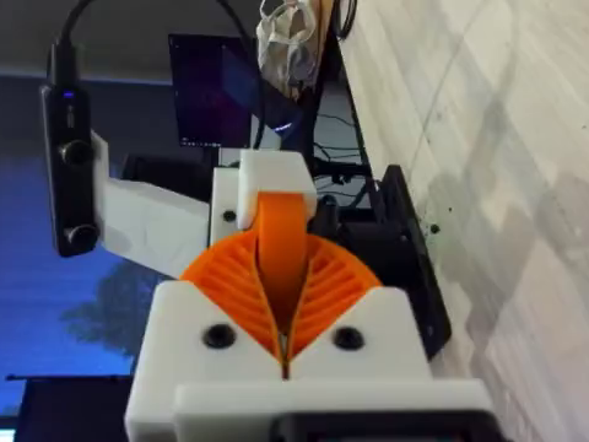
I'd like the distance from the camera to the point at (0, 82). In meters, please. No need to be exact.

3.20 meters

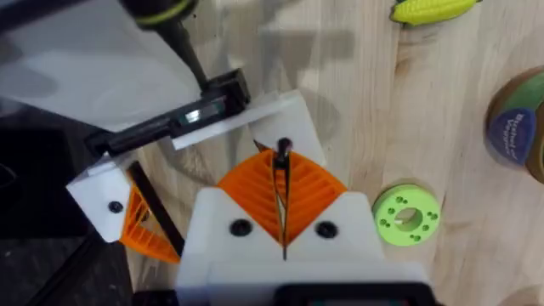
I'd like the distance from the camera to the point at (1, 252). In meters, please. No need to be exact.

1.37 meters

